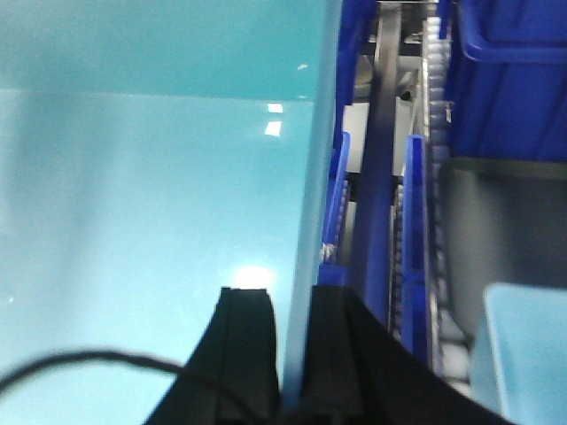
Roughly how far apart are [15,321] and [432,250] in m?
0.406

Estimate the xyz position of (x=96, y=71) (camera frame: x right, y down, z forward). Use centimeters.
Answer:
(-10.0, -6.8, 23.7)

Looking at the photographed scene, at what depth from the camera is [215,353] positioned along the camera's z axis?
86 mm

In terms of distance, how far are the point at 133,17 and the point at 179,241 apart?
0.119 metres

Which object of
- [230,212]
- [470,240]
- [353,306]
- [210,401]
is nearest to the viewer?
[210,401]

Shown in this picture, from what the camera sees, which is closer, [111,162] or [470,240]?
[111,162]

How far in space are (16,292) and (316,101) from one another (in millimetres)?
201

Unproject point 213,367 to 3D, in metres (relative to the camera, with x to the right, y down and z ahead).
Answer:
(-0.013, 0.032, 0.082)

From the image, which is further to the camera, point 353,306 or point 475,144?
point 475,144

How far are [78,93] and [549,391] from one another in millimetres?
424

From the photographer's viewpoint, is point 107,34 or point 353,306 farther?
point 107,34

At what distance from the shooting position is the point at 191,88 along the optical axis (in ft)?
0.779

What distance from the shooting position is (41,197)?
0.236 metres

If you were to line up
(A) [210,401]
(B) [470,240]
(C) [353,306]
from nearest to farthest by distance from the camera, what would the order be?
(A) [210,401] < (C) [353,306] < (B) [470,240]

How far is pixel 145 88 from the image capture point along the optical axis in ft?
0.789

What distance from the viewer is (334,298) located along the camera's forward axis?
0.106m

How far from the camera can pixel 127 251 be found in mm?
223

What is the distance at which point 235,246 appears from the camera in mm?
219

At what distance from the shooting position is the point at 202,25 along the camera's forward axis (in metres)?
0.229

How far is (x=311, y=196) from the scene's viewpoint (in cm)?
15.5

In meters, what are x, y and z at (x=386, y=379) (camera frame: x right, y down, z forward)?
(0.018, 0.031, 0.075)

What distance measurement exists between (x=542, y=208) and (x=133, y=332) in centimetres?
48.1

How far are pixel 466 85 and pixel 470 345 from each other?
0.922 feet
